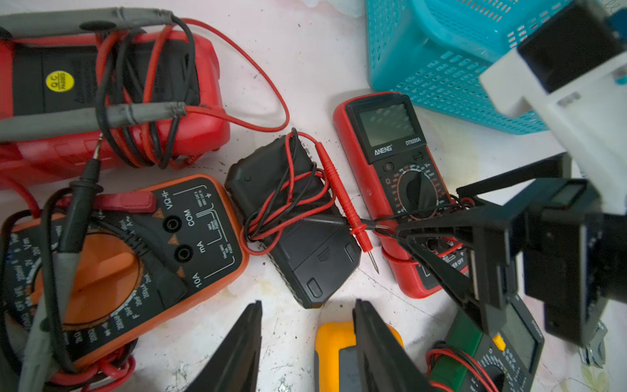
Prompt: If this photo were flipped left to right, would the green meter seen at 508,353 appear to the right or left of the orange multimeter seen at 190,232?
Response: left

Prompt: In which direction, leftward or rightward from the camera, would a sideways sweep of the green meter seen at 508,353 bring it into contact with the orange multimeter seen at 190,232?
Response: leftward

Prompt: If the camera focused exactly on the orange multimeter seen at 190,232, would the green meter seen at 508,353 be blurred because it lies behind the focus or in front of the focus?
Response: behind the focus

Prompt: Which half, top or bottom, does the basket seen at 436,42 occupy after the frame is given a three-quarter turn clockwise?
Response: top

